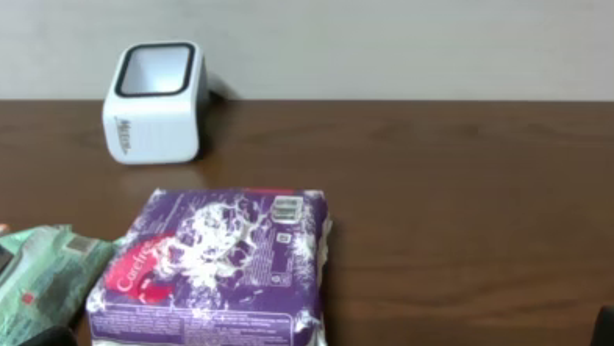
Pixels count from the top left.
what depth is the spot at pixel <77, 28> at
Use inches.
23.5 in
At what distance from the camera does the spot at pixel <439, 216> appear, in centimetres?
40.0 cm
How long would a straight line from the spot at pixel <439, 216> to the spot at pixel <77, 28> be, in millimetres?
467 mm
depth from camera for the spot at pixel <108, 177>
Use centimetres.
48.1 cm
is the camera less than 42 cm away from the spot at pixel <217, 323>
yes
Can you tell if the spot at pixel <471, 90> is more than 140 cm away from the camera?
no
